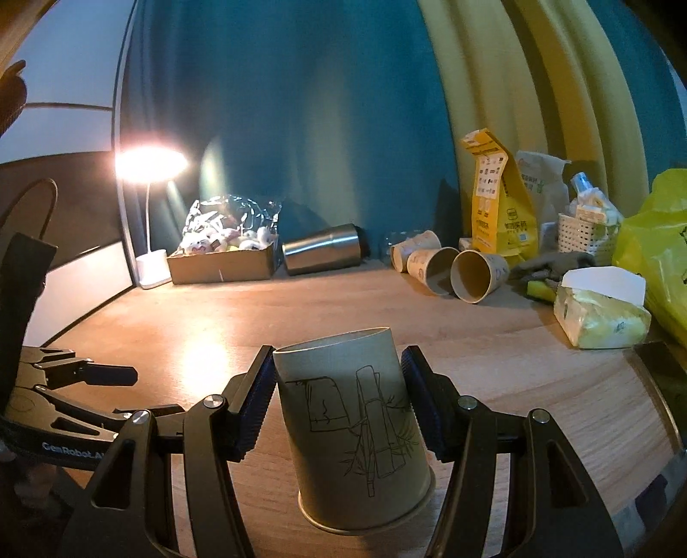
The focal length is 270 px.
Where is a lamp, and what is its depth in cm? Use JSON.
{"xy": [146, 165], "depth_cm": 46.7}
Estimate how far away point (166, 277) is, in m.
0.56
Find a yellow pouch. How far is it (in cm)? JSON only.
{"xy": [504, 221], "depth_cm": 37.7}
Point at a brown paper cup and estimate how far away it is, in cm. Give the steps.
Position in the image: (430, 266)
Endpoints: (428, 288), (433, 249)
Apparent span = √((433 − 428)² + (288 − 249)²) = 39 px
Physical span ≈ 5.7 cm
Distance from the camera = focal length × physical span ÷ apparent span = 270 × 5.7 ÷ 39 = 39.5 cm
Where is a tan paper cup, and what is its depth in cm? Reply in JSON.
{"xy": [363, 473], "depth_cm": 7.9}
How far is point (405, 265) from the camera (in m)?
0.47
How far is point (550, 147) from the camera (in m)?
0.45
